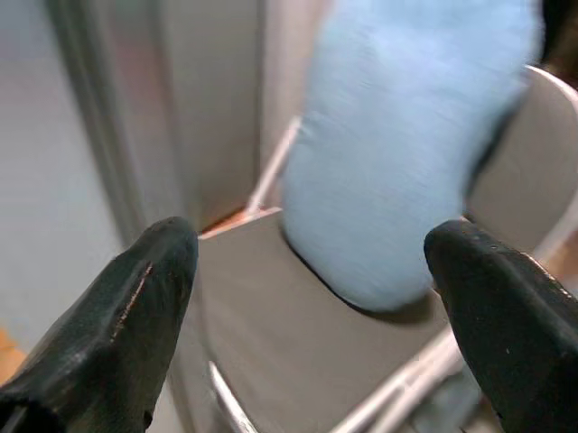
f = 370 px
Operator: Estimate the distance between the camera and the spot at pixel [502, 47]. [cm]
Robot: About 37.5 cm.
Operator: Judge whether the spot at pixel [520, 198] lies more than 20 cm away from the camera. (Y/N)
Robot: Y.
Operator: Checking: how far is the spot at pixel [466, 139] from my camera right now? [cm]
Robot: About 40.2 cm.
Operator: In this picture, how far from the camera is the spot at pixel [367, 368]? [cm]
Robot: About 47.4 cm.
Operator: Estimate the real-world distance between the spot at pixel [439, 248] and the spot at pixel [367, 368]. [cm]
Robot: About 43.0 cm.
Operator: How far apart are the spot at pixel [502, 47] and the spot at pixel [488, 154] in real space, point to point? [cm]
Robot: About 11.9 cm.
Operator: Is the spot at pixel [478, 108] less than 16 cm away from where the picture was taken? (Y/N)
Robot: N.
